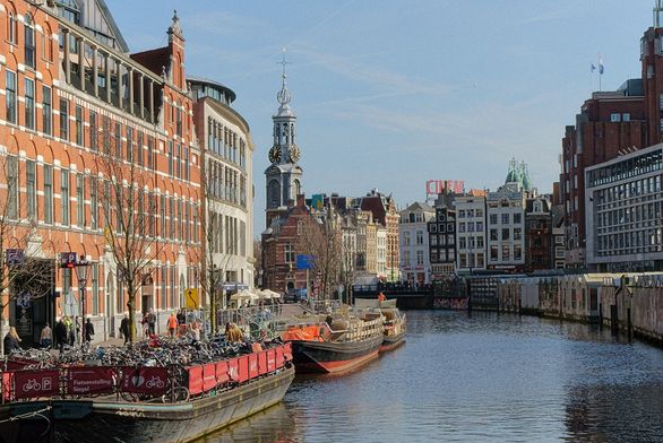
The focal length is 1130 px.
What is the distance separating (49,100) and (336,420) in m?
24.1

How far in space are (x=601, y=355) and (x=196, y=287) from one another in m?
29.4

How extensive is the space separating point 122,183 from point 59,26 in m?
9.00

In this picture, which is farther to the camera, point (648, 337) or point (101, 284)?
point (648, 337)

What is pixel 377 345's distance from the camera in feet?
226

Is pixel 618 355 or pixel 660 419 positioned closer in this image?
pixel 660 419

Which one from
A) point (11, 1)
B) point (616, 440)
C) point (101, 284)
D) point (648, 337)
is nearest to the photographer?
point (616, 440)

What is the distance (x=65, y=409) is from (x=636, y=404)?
2152 cm

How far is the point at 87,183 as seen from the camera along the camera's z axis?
5780cm

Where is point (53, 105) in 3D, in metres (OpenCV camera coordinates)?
(-13.12, -5.47, 53.56)

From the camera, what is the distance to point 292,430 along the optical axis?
35.4 m

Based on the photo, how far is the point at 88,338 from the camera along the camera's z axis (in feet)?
159

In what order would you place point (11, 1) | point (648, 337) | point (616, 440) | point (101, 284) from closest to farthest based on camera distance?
point (616, 440) < point (11, 1) < point (101, 284) < point (648, 337)

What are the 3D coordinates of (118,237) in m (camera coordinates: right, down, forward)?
(-11.20, 0.86, 59.44)

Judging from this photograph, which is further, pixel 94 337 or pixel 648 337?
pixel 648 337

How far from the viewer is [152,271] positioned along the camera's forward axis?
6456 cm

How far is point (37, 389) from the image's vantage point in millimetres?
29288

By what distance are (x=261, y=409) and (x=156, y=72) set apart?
39.4 metres

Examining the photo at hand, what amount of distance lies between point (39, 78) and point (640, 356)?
35.5 metres

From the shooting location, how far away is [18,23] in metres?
49.9

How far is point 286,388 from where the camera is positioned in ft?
141

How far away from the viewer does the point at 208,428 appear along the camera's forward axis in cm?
3297

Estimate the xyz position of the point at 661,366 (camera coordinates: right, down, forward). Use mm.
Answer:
(16305, 7189, 55523)
